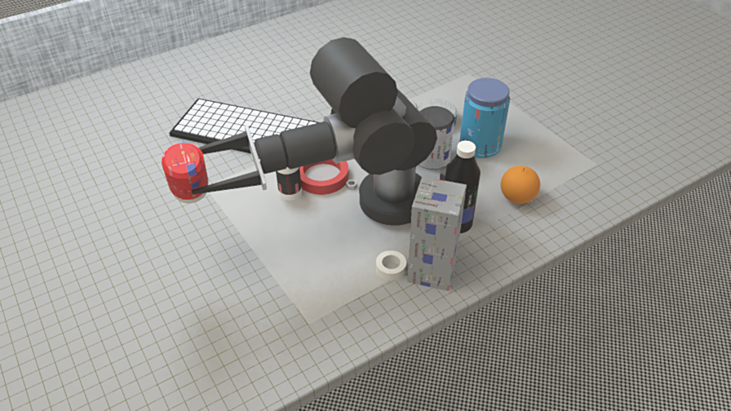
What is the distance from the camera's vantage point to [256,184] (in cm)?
103.5

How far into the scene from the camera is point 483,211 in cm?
127.2

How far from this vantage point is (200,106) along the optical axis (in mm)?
1484

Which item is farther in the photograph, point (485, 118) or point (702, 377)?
point (702, 377)

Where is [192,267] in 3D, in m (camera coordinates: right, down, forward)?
(-0.304, 0.109, 1.180)

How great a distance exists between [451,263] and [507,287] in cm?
13.5

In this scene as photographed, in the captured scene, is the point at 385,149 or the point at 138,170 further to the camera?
the point at 138,170

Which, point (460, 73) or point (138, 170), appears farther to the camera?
point (460, 73)

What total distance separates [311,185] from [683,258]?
4.987 ft

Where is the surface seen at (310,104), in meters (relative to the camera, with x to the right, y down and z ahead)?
(-0.125, -0.228, 1.515)

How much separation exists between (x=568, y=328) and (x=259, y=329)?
125.7 centimetres

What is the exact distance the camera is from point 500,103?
1286mm

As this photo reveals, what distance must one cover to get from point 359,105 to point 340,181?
30.9 centimetres

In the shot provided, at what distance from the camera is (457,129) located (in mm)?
1449

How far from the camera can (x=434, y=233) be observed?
1.05m

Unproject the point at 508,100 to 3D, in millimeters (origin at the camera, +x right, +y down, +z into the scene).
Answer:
(280, -205, 1307)

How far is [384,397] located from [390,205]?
846 millimetres

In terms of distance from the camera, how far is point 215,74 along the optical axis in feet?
5.26

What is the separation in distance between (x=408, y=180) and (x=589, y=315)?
1.14 meters

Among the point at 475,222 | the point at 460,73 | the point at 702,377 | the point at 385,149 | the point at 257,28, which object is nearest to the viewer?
the point at 385,149

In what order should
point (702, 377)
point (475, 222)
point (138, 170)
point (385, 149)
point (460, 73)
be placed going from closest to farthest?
point (385, 149), point (475, 222), point (138, 170), point (460, 73), point (702, 377)

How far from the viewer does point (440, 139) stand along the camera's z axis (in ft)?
4.26

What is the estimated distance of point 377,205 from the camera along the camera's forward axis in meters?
1.24
